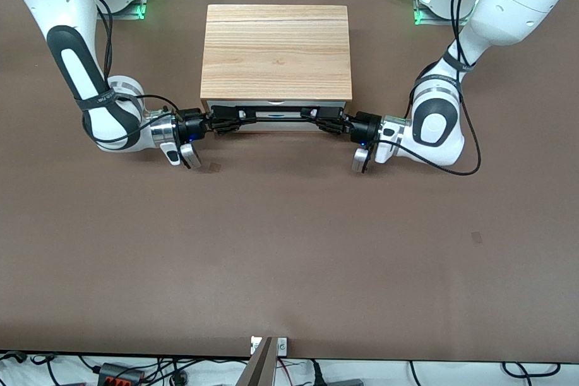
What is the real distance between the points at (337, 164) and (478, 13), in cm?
51.3
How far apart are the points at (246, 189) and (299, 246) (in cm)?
20.3
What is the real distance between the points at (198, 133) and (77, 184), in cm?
39.8
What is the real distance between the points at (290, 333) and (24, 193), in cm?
77.8
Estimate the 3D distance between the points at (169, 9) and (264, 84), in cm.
53.5
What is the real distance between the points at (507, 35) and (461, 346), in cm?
69.9
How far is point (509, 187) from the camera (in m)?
1.090
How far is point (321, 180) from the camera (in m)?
1.099
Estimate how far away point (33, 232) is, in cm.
105.2
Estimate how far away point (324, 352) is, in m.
0.958
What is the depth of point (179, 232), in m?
1.052
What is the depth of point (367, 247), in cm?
104.1
